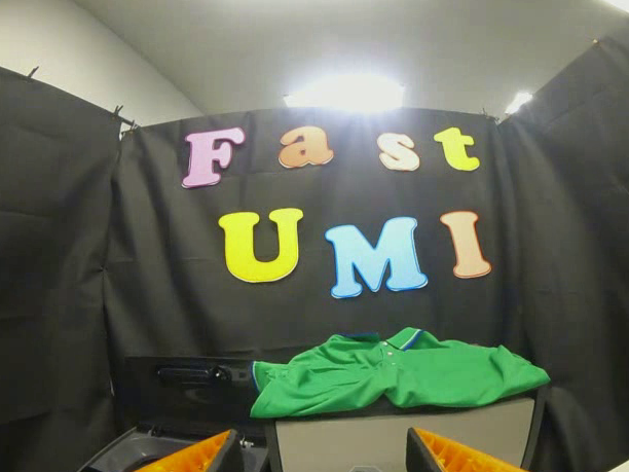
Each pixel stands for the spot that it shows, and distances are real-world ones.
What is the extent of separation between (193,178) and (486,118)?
1443mm

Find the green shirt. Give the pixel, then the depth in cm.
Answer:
[396, 373], 40.4 cm

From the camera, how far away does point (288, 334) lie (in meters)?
1.144

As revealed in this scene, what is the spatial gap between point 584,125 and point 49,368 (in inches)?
82.25

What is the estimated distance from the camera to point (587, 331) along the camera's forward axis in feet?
2.658

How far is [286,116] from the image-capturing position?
1.485m

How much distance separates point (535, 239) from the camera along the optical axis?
3.713ft

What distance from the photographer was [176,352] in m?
1.074

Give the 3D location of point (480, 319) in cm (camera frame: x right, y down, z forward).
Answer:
(63.1, 34.0, 112.8)

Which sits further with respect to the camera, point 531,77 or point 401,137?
point 531,77

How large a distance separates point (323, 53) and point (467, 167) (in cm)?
201.2

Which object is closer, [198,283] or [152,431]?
[152,431]

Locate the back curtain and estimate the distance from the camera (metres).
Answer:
[322, 219], 1.315 metres

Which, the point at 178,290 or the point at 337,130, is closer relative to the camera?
the point at 178,290

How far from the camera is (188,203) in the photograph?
4.252 feet

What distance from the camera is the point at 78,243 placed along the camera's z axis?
3.323 ft

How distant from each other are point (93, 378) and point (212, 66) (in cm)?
292.3

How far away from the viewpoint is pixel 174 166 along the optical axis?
4.420 feet

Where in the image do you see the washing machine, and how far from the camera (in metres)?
(147, 456), 0.532 metres

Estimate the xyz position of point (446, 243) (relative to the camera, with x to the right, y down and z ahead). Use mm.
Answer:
(512, 18, 1245)
